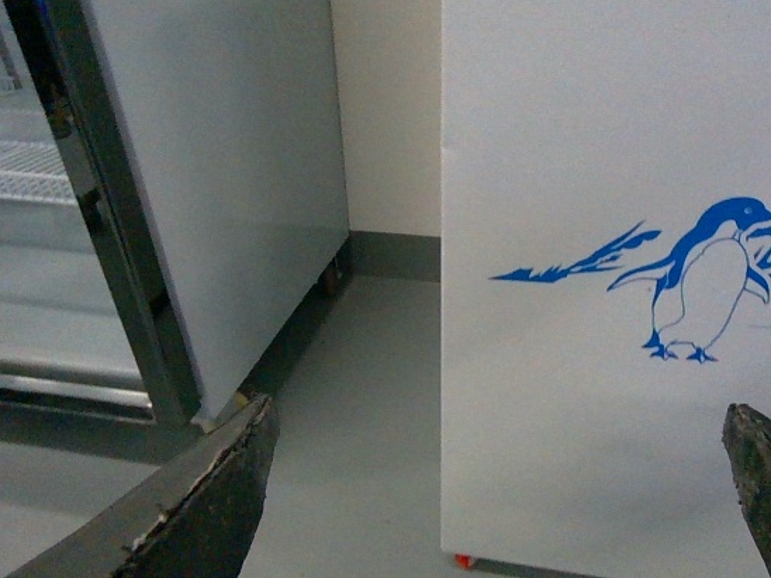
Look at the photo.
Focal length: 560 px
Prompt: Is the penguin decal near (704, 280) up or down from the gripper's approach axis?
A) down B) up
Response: A

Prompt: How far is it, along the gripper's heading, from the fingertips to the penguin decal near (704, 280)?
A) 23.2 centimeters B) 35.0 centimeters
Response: A

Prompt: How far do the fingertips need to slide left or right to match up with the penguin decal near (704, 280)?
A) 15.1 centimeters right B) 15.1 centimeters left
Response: A

